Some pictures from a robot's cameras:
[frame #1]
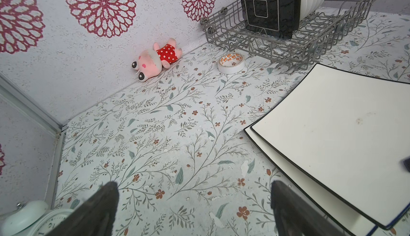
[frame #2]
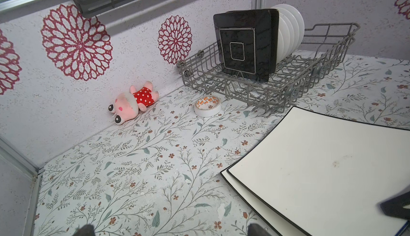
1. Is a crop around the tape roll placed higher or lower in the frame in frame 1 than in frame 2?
higher
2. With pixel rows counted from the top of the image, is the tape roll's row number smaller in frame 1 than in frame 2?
yes
